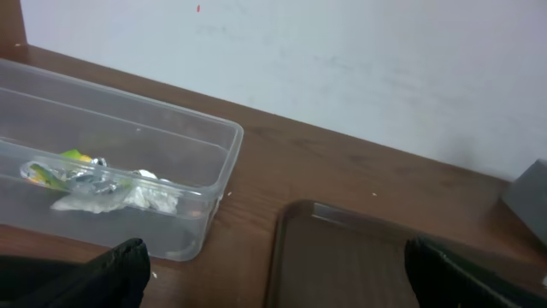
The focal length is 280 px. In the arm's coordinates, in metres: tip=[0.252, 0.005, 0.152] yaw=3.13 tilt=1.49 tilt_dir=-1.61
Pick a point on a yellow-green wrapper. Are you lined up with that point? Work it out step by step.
Yellow-green wrapper: pixel (66, 161)
Going straight down, the gripper lands: below the picture
Error right in the picture: about -0.140 m
Error up in the picture: about 0.108 m
Picture right, in the arm's axes = (cos(yaw), sin(yaw)) = (cos(3.13), sin(3.13)) = (-1.000, 0.012)
Picture up, in the arm's axes = (-sin(yaw), cos(yaw)) = (-0.012, -1.000)
Move = error right * picture right + error up * picture up = -0.140 * (-1.000, 0.012) + 0.108 * (-0.012, -1.000) = (0.139, -0.110) m
Target = tip + move = (0.252, 0.005) + (0.139, -0.110) = (0.391, -0.105) m
Distance to move = sqrt(0.139^2 + (-0.110)^2) = 0.177 m
Lined up (within 0.02 m)? 0.177 >= 0.02, so no
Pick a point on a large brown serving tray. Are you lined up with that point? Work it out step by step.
Large brown serving tray: pixel (343, 256)
Going straight down, the gripper lands: below the picture
Error right in the picture: about 0.130 m
Error up in the picture: about 0.152 m
Picture right, in the arm's axes = (cos(yaw), sin(yaw)) = (cos(3.13), sin(3.13)) = (-1.000, 0.012)
Picture up, in the arm's axes = (-sin(yaw), cos(yaw)) = (-0.012, -1.000)
Move = error right * picture right + error up * picture up = 0.130 * (-1.000, 0.012) + 0.152 * (-0.012, -1.000) = (-0.132, -0.150) m
Target = tip + move = (0.252, 0.005) + (-0.132, -0.150) = (0.120, -0.145) m
Distance to move = sqrt((-0.132)^2 + (-0.150)^2) = 0.200 m
Lined up (within 0.02 m)? 0.200 >= 0.02, so no
